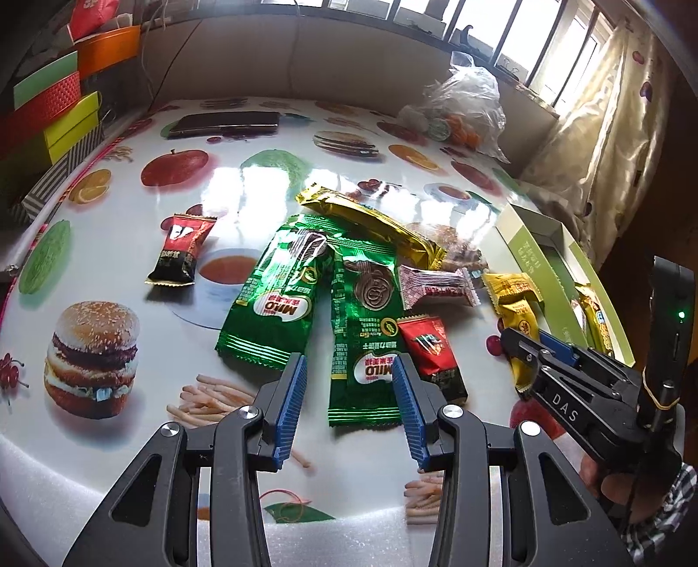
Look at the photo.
### Can you tell if the surface at column 236, row 303 is more than 0.24 m away from the camera? Write 1 for yes and 0 for no.
0

### Quick one: the surface at column 326, row 517 nearer the lens than the surface at column 184, row 328? Write 1 for yes and 0 for no.
1

### What's the z-distance of the surface at column 377, row 406 from the camera? Roughly is fine.
Approximately 0.14 m.

### In this picture, how far from the camera is the surface at column 355, row 360? Roughly is fine.
Approximately 0.15 m.

### What's the depth of the surface at column 396, row 495 in this frame? Roughly is fine.
Approximately 0.12 m.

### Find out if the surface at column 392, row 447 is farther than 0.3 m from the camera
Write 1 for yes and 0 for no.
0

### Say how far the surface at column 396, row 495 is from the surface at column 184, row 328. Roughly is fine.
Approximately 0.16 m.

